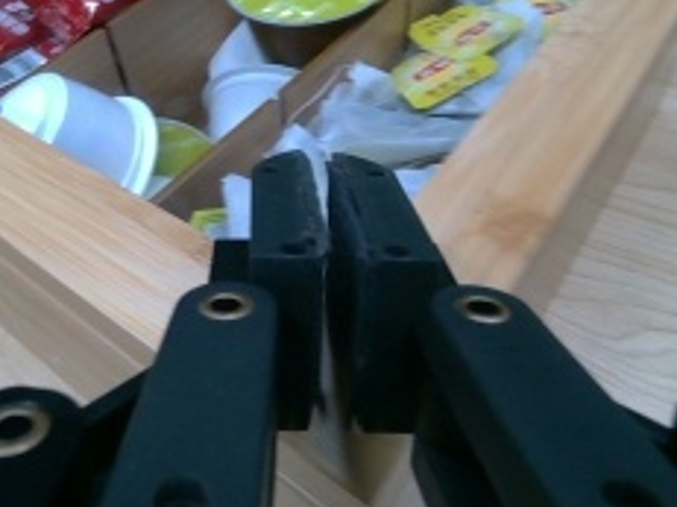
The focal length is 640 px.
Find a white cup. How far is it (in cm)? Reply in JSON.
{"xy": [101, 127], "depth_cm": 16.5}
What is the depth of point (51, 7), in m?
0.209
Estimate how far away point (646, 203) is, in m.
0.229
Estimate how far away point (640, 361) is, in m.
0.189
